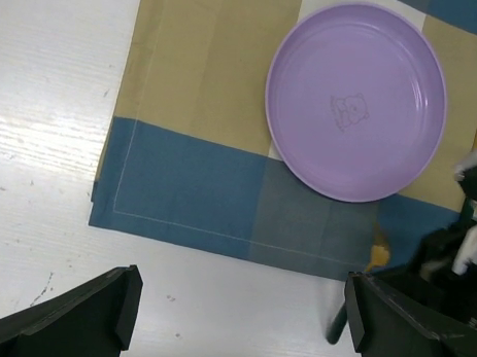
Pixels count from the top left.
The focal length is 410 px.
the purple plate width (real) ... 20 centimetres
the purple plate depth value ... 43 centimetres
